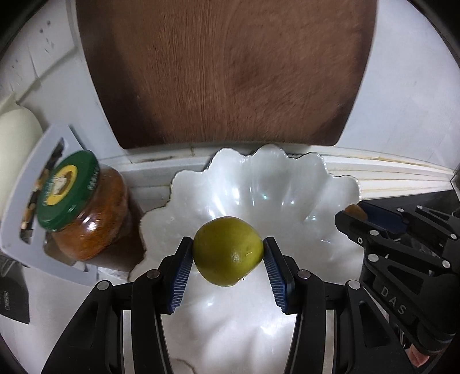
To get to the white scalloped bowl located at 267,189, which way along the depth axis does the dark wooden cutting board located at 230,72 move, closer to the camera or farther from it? Farther
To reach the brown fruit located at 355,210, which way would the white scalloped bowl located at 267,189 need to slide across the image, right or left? Right
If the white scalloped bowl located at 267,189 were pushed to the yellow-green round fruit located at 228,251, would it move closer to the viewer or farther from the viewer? Closer
